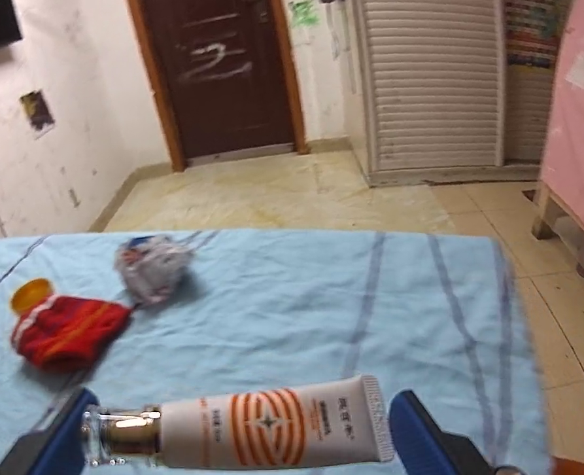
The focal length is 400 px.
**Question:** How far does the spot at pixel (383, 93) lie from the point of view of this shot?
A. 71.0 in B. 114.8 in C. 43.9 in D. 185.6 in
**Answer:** A. 71.0 in

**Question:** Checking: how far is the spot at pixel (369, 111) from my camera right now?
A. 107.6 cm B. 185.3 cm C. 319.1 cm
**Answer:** B. 185.3 cm

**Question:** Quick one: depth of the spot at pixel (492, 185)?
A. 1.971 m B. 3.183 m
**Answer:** A. 1.971 m

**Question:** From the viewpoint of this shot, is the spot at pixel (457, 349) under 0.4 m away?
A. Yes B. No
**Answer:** A. Yes

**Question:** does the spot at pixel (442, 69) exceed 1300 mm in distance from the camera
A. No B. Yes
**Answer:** B. Yes

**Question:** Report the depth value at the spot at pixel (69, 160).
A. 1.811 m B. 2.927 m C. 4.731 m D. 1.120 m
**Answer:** A. 1.811 m

